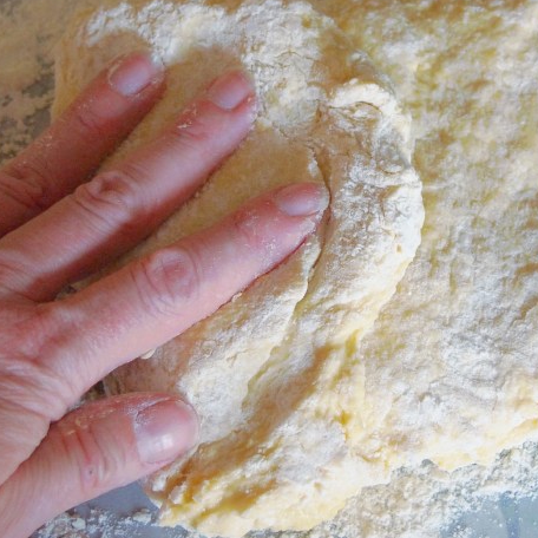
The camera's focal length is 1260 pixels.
the torn dough piece at (295, 308) distance to camera (centimeters): 29.6
